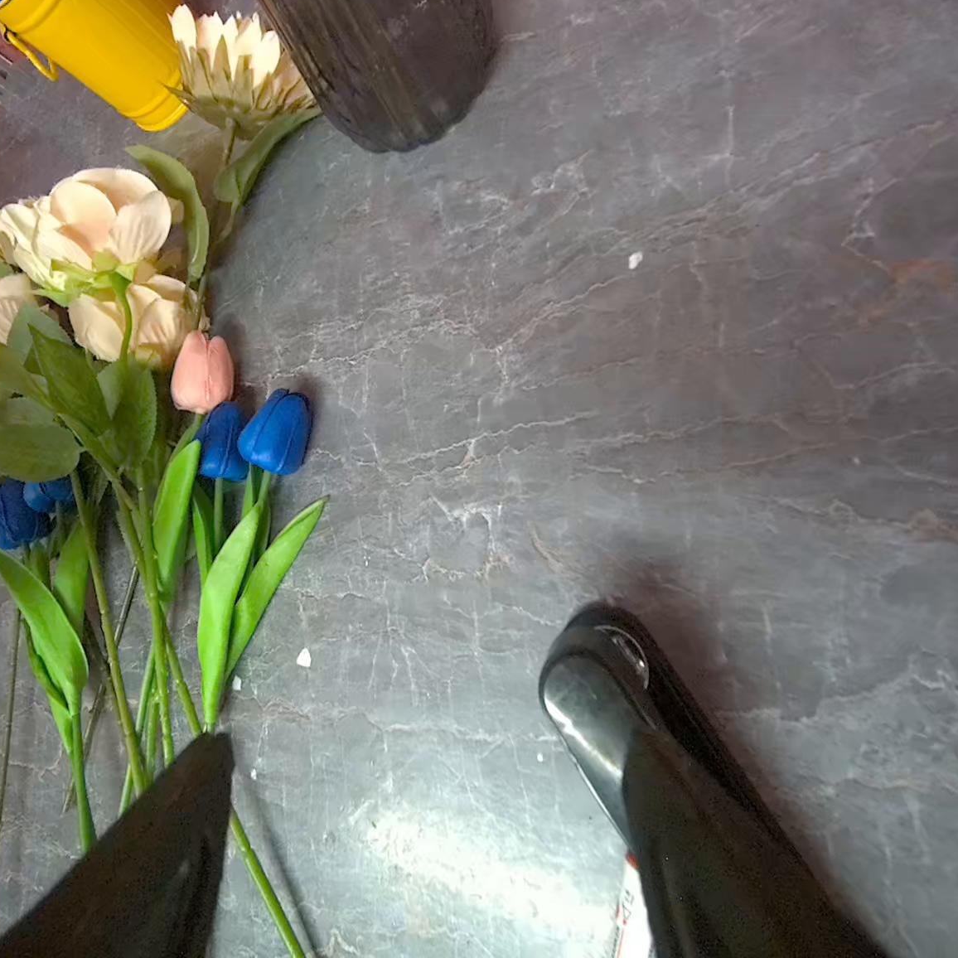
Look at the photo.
Q: Which border of the image, right or left, is nearer to the pink tulip seen at (200, 379)?
A: left
Q: To put the blue tulip seen at (273, 442) at the image centre by sliding the object itself, should it move left or right?
A: right
Q: If only the left half of the picture were kept, would the blue tulip seen at (273, 442) be cropped out?
A: no
Q: If the camera rolled a half turn around its lens axis, which side of the image would the pink tulip seen at (200, 379) be on, right or left?
A: right
